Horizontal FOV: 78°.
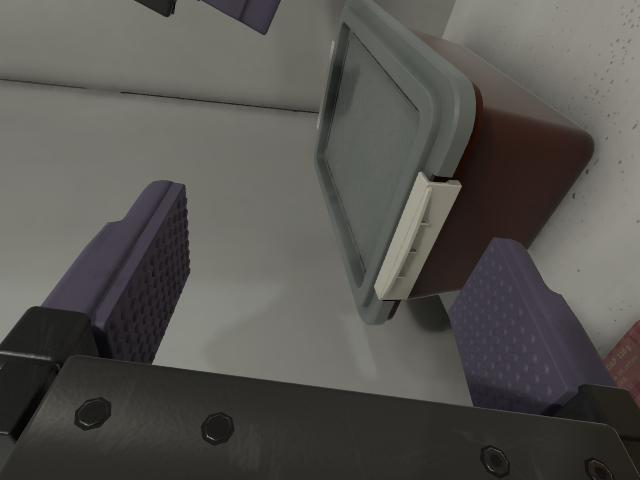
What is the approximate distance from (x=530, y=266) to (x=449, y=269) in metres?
0.224

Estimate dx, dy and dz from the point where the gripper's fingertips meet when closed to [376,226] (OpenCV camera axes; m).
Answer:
(0.044, -0.017, 0.204)

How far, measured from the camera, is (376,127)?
34.0 cm

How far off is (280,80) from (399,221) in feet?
2.094

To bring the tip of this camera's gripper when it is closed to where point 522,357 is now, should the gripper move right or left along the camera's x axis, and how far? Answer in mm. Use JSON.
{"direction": "right", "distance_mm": 47}

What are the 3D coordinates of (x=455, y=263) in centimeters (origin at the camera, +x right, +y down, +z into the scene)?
(11.3, 2.0, 32.8)

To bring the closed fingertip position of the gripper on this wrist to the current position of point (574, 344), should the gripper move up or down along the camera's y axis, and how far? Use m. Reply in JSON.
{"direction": "down", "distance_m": 0.019}

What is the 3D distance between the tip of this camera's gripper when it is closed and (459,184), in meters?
0.145

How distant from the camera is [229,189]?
62.3 centimetres

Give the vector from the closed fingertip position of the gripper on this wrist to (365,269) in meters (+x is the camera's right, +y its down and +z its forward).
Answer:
(0.037, 0.022, 0.227)

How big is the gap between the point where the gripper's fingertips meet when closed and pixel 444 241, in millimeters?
196

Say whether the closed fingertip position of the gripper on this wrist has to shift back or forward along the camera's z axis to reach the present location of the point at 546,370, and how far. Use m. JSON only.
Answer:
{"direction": "back", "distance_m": 0.041}

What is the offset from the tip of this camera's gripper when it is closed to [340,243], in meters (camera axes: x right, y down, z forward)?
(0.017, -0.002, 0.271)

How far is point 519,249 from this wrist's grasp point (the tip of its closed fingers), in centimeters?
5.8

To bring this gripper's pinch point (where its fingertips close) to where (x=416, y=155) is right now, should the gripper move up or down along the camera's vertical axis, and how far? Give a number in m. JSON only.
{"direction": "up", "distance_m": 0.059}

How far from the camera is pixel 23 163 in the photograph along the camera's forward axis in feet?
1.892

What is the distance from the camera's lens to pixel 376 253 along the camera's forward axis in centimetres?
30.8

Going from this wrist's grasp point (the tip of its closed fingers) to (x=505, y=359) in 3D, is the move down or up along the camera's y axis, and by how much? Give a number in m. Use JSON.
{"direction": "down", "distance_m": 0.027}

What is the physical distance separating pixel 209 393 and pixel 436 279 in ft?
0.979

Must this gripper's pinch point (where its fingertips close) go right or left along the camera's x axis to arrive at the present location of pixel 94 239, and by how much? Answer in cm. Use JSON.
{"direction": "left", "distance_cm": 5.7}
